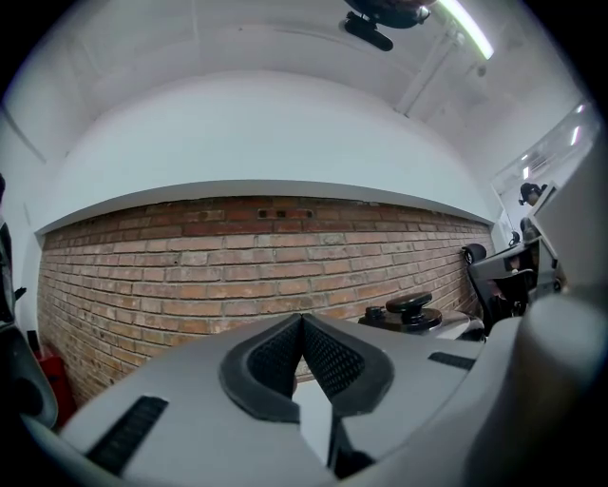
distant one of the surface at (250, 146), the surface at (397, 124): the surface at (397, 124)
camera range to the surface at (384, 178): 0.576 m
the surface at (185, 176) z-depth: 0.397 m
